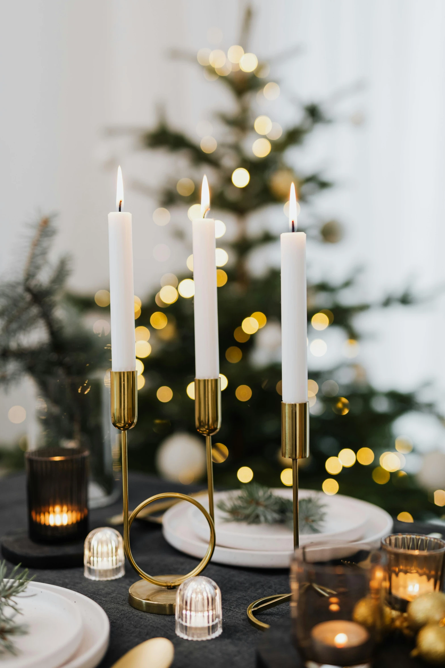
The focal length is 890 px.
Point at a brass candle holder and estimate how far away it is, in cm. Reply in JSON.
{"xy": [149, 585], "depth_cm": 89.8}
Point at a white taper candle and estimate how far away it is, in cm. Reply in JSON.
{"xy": [295, 310], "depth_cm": 81.8}
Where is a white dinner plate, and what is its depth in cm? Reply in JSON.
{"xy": [262, 557], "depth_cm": 91.5}
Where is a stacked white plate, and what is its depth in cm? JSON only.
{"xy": [274, 536], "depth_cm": 92.9}
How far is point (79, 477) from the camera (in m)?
1.01
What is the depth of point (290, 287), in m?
0.81
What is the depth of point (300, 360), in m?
0.82
